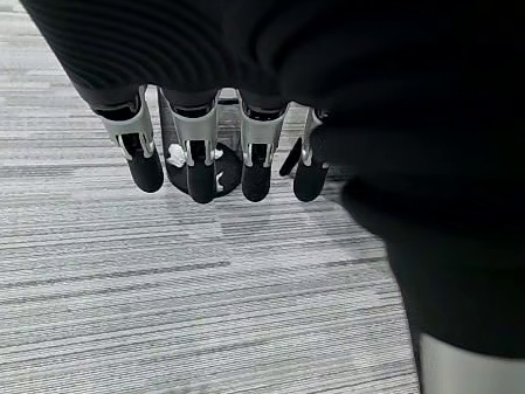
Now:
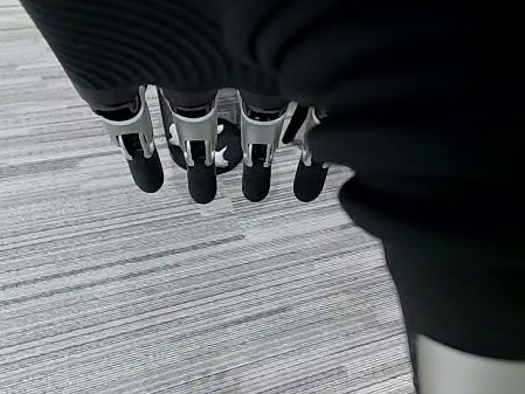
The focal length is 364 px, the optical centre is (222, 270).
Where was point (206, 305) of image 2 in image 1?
[181, 330]
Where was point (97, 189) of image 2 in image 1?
[88, 200]
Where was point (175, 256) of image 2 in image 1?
[157, 276]
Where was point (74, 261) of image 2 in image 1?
[53, 269]
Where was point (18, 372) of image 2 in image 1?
out of view
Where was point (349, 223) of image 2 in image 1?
[335, 261]
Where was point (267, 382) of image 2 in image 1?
out of view
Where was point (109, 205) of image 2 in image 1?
[98, 216]
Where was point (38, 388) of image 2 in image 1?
out of view
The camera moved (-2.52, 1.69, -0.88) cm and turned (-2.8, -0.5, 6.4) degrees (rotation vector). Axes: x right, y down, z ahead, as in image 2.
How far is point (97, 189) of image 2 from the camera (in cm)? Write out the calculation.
In image 1: (88, 200)
Lens distortion: small
With the camera's turn undone = (88, 200) rotated by (2.8, 0.5, -6.4) degrees = (82, 197)
Shift in x = 82 - 97 = -15 px
Pixels from centre = 82 - 222 = -140 px
Depth = (focal length · move right - pixels from centre · move ahead) / shift = (364 · (-2.52) - (-140) · (-0.88)) / (-15) = (-917.28 - 123.2) / (-15) = -1040.48 / (-15) = 69.4 cm
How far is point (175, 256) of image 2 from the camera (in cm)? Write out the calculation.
In image 1: (157, 276)
Lens distortion: small
With the camera's turn undone = (157, 276) rotated by (2.8, 0.5, -6.4) degrees = (160, 265)
Shift in x = 160 - 175 = -15 px
Pixels from centre = 160 - 222 = -62 px
Depth = (focal length · move right - pixels from centre · move ahead) / shift = (364 · (-2.52) - (-62) · (-0.88)) / (-15) = (-917.28 - 54.56) / (-15) = -971.84 / (-15) = 64.8 cm
